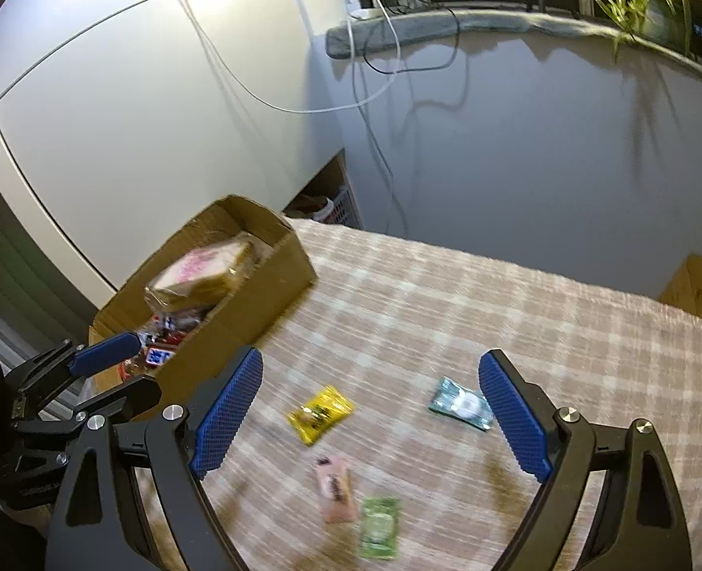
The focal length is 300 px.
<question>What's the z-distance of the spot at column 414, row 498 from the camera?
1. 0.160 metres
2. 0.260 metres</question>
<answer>1. 0.160 metres</answer>
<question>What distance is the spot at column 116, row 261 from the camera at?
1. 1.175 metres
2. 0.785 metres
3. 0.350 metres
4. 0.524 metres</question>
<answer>3. 0.350 metres</answer>
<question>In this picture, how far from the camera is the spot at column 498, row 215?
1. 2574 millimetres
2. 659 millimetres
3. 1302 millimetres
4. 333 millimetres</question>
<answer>2. 659 millimetres</answer>
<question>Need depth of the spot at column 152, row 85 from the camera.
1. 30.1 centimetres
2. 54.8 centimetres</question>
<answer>1. 30.1 centimetres</answer>
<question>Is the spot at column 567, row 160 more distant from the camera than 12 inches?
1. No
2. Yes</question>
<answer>2. Yes</answer>
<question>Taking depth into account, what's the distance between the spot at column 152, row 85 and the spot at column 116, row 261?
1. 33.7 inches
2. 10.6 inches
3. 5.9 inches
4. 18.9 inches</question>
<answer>2. 10.6 inches</answer>
